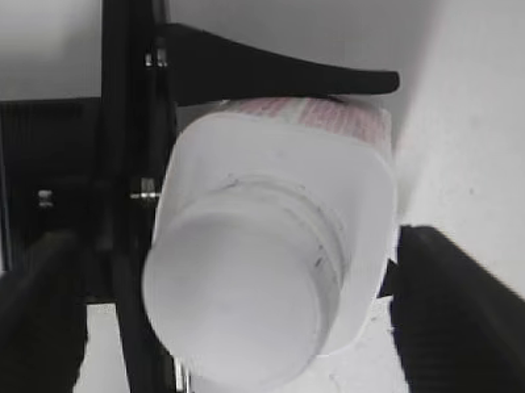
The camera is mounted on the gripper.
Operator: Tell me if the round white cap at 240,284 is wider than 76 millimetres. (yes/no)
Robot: no
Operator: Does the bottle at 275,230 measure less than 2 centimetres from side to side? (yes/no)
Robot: no
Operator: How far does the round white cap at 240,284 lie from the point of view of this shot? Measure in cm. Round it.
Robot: 13 centimetres
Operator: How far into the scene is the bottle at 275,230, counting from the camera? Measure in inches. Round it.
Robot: 5 inches
